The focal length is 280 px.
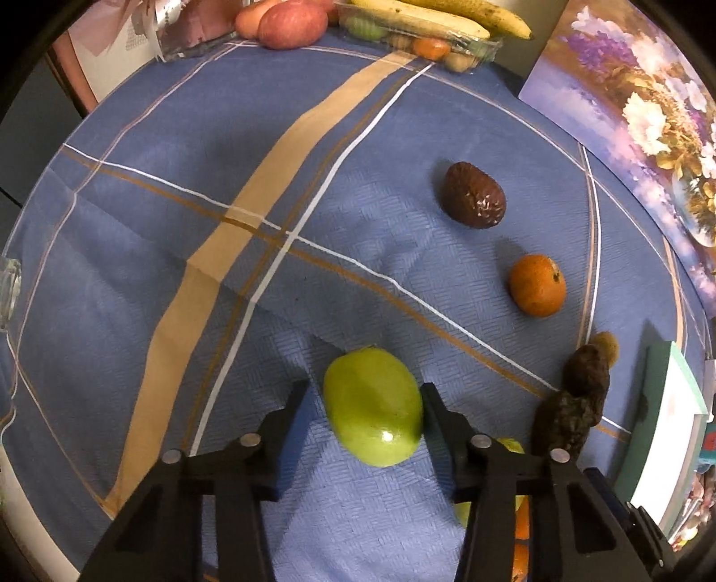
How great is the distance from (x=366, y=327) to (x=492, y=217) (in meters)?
0.091

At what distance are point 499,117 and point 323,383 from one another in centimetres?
25.9

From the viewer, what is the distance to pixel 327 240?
137mm

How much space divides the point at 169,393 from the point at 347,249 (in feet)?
0.397

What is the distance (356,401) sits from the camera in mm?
98

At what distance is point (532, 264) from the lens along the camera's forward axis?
12.5cm

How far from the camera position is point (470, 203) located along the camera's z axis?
0.426 ft

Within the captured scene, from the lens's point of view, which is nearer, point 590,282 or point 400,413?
point 400,413

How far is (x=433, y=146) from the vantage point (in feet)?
0.519

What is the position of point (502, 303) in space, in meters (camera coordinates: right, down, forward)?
(0.079, -0.006, 0.140)

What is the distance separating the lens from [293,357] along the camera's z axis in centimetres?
12.4

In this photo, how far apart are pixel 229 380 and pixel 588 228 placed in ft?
0.900

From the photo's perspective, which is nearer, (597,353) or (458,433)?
(458,433)

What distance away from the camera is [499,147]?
0.549 ft

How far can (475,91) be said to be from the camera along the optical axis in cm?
18.8

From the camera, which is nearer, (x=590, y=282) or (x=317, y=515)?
(x=317, y=515)

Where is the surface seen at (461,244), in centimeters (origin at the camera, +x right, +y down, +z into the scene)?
(5.6, -3.9, 14.4)

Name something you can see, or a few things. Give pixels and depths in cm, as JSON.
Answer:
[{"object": "green mango", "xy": [373, 405], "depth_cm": 9.7}]
